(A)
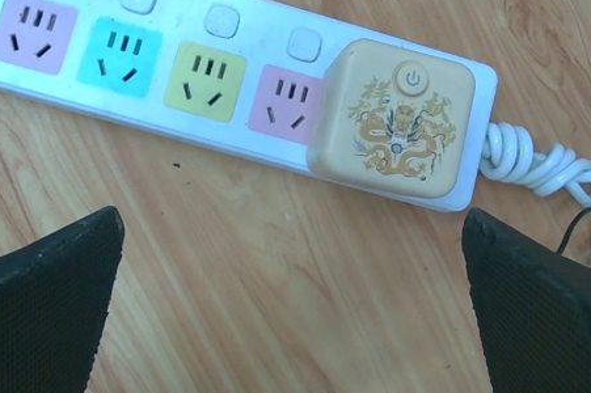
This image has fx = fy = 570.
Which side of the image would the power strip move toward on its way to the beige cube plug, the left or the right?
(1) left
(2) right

(2) right

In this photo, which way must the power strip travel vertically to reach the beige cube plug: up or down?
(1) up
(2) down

(2) down

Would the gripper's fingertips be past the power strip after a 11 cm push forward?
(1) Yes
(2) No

(2) No

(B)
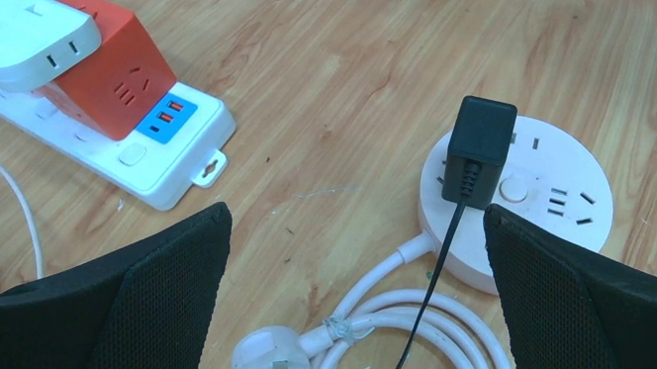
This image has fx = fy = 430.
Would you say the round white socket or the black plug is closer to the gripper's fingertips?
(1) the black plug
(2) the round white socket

(1) the black plug

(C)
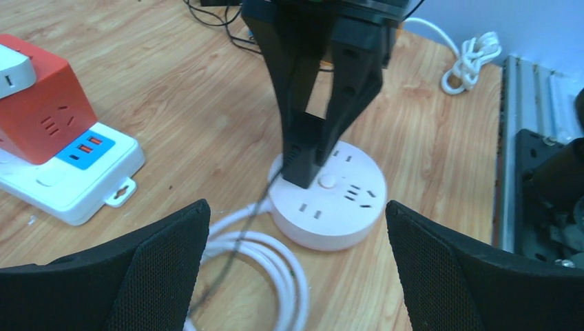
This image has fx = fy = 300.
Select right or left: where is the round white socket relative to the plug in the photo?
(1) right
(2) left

(1) right

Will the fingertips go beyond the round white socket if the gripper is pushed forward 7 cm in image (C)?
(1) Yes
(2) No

(1) Yes

